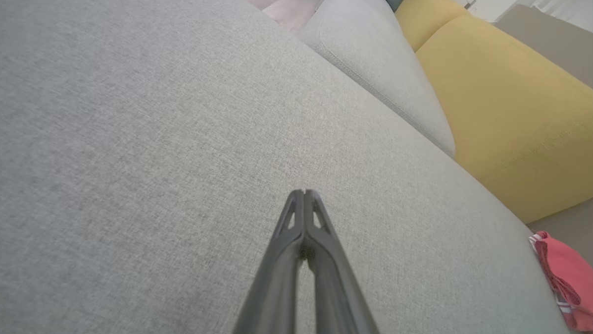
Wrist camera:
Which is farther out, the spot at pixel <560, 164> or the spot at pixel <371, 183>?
spot at pixel <560, 164>
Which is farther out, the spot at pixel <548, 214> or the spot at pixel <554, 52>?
spot at pixel <554, 52>
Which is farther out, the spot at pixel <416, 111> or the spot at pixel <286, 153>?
spot at pixel <416, 111>
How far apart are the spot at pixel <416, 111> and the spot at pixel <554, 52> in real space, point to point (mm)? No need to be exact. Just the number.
965
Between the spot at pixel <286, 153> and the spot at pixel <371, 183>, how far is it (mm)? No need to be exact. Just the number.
100
